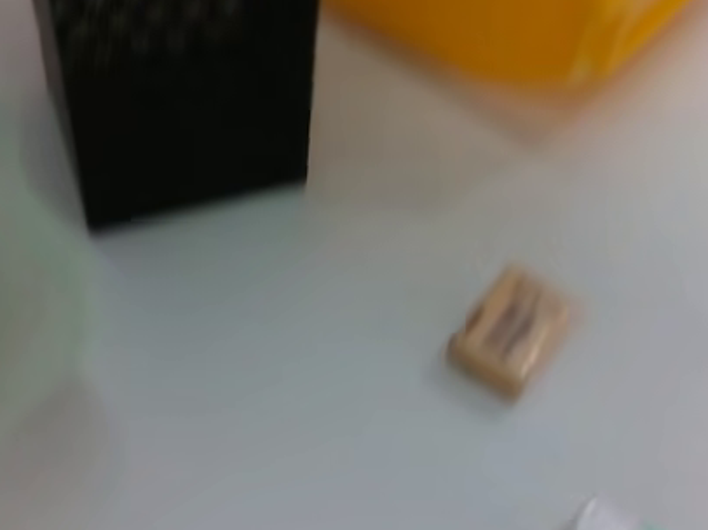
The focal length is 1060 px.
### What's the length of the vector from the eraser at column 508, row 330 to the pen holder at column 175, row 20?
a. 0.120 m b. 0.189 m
a. 0.120 m

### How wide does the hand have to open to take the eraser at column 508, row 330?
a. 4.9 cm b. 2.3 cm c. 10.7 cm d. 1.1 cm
b. 2.3 cm

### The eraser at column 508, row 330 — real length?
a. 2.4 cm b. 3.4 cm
b. 3.4 cm

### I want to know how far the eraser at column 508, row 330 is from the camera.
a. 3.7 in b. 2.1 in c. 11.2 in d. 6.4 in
c. 11.2 in

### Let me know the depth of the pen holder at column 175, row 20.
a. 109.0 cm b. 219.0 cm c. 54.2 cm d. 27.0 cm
d. 27.0 cm

